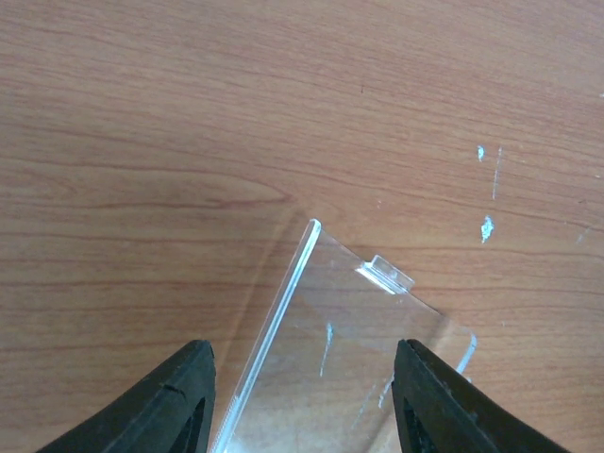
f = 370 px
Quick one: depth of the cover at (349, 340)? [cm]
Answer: about 14.3 cm
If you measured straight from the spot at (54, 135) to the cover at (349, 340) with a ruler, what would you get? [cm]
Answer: about 12.8 cm
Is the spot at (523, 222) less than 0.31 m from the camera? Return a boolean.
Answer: true
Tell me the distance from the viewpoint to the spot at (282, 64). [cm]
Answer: about 15.7 cm
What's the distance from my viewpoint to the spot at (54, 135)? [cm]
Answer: about 12.3 cm
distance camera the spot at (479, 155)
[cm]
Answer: about 18.4 cm
